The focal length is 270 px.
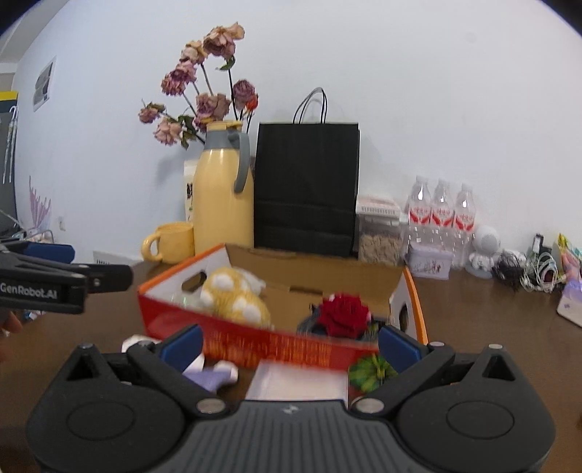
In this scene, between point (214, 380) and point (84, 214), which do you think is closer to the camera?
point (214, 380)

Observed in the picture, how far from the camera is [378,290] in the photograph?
1.419ft

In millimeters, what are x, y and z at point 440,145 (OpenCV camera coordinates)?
(384, -303, 575)

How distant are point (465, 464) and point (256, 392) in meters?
0.20

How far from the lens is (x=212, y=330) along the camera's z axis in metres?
0.26

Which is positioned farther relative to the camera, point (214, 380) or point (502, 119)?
point (502, 119)

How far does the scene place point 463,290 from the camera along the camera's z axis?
0.50 metres

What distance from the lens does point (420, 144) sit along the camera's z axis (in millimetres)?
592

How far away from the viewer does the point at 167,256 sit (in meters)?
0.57

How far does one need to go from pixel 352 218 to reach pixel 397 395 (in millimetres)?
565

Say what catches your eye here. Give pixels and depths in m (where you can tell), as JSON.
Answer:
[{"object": "red rose", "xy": [344, 309], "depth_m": 0.285}, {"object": "clear jar", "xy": [380, 235]}, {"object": "black paper bag", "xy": [306, 189], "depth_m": 0.617}]

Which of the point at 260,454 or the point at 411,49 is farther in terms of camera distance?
the point at 411,49

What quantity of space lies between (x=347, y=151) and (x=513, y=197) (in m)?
0.49

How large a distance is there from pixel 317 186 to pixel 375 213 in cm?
15.2

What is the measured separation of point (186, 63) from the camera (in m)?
0.46

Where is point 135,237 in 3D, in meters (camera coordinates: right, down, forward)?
(-0.640, -0.106, 0.978)

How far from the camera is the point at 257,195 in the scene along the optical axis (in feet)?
2.17

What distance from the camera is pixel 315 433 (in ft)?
0.16
